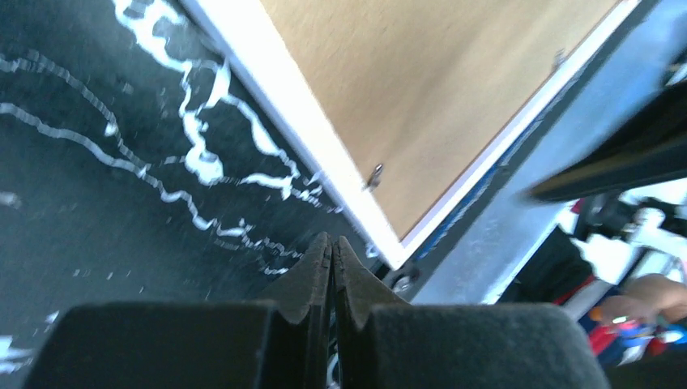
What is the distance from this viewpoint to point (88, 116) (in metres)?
0.112

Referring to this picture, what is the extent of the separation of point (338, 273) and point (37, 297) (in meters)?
0.119

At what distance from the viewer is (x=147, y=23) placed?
0.109 meters

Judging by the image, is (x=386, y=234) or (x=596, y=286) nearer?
(x=386, y=234)

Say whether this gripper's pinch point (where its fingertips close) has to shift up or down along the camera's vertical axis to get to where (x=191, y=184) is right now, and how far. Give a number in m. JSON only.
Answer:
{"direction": "up", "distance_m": 0.023}

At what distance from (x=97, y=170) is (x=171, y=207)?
0.032 m

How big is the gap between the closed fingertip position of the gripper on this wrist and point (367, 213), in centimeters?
6.4

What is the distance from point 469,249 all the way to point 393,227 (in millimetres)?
232

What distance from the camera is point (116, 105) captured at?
0.378 feet

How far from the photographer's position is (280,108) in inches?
5.52

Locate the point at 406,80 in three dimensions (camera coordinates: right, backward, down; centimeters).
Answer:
(3.6, -18.4, -6.2)

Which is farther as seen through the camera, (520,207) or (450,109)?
(520,207)

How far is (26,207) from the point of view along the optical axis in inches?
4.47

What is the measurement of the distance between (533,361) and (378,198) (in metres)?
0.196

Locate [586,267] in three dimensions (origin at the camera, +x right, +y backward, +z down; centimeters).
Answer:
(69.2, -96.2, 19.4)

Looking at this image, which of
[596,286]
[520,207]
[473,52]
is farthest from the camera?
[596,286]

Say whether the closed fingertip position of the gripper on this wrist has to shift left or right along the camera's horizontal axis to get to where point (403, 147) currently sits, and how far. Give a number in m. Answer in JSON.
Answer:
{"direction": "right", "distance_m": 0.043}

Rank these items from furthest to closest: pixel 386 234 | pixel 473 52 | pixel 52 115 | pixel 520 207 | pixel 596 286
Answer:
pixel 596 286, pixel 520 207, pixel 386 234, pixel 473 52, pixel 52 115

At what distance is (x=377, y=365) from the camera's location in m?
0.031

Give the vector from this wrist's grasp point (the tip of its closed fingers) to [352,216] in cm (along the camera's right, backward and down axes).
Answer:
(1.2, -6.0, -0.7)

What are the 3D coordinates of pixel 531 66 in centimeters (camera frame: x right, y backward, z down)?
(15.2, -27.1, -10.3)

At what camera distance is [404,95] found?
0.622 ft

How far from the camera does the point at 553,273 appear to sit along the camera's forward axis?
1.006 metres

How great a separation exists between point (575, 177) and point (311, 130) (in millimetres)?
108

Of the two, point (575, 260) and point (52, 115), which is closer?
point (52, 115)

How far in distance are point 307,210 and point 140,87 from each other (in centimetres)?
11.0

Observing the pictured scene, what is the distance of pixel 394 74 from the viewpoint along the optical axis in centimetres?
17.6
